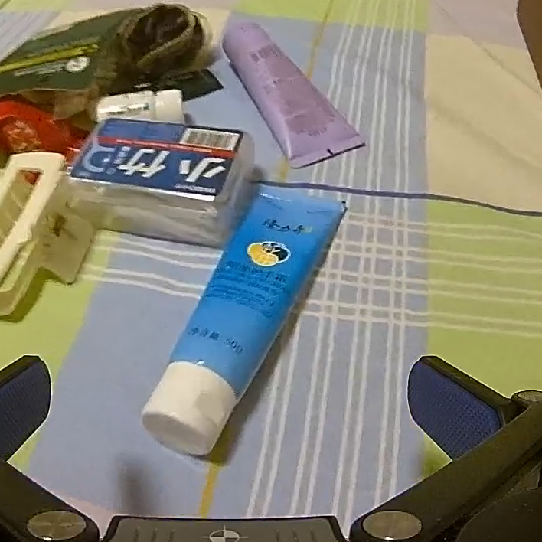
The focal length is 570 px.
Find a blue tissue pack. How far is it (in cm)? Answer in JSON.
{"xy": [163, 176], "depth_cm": 25.8}
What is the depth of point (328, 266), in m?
0.25
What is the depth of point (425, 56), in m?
0.36
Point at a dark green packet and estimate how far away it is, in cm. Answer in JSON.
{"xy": [50, 53], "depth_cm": 33.0}
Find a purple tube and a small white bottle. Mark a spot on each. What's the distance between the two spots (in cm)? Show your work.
Purple tube: at (291, 92), depth ≈ 31.6 cm
Small white bottle: at (141, 108), depth ≈ 30.4 cm
Offset across the image ≈ 8.3 cm
Depth offset = 31.6 − 30.4 = 1.2 cm
Total distance = √(offset across the image² + depth offset²) = √(8.3² + 1.2²) = 8.4 cm
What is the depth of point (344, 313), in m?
0.23
